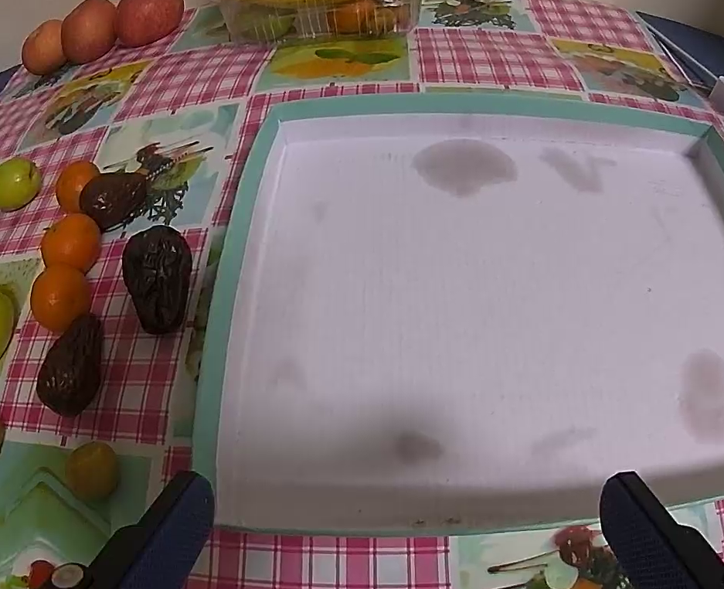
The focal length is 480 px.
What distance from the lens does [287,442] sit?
0.606ft

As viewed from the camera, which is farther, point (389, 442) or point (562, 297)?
point (562, 297)

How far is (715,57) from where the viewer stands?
1.218 ft

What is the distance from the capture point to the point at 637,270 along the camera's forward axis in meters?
0.214

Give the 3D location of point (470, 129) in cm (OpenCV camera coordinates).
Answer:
(6.5, -10.2, 27.3)

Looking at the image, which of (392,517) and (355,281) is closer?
(392,517)

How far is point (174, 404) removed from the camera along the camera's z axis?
200 millimetres

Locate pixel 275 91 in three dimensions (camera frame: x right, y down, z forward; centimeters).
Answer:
(-6.4, -14.8, 31.9)

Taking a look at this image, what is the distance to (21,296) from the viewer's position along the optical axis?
24.8 centimetres

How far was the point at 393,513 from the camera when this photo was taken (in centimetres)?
16.6

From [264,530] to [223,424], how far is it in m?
0.044

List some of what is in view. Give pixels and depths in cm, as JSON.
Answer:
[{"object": "empty white tray", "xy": [507, 306], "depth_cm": 20.9}]

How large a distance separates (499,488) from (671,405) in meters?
0.090

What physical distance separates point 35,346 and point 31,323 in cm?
2.0

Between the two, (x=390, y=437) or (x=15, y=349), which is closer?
(x=390, y=437)

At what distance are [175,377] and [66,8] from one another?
1.891 ft

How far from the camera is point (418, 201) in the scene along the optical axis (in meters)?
0.249

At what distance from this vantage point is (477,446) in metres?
0.177
